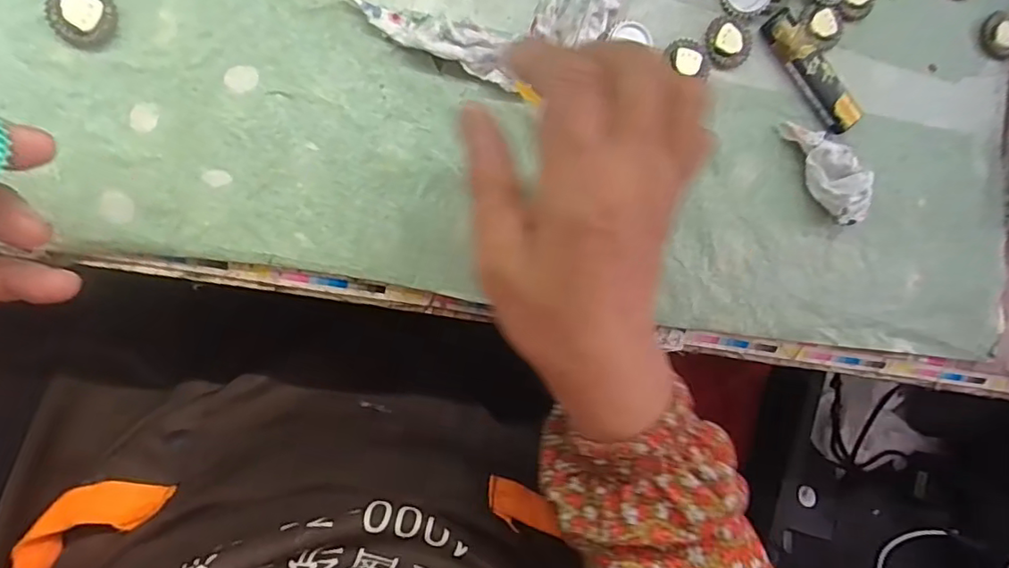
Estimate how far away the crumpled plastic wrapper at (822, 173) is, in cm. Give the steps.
Endpoints: (779, 124), (865, 218)
Real size: about 7.4 cm
Size in pixels = sqrt((865 - 779)^2 + (218 - 124)^2) = 127 px
Focal length: about 580 px
Depth = focal length * real size / size in pixels = 580 * 7.4 / 127 = 33.8 cm
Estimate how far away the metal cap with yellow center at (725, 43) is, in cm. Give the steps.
Endpoints: (727, 15), (727, 70)
Real size: about 3.2 cm
Size in pixels = 70 - 15 = 55 px
Depth = focal length * real size / size in pixels = 580 * 3.2 / 55 = 33.7 cm
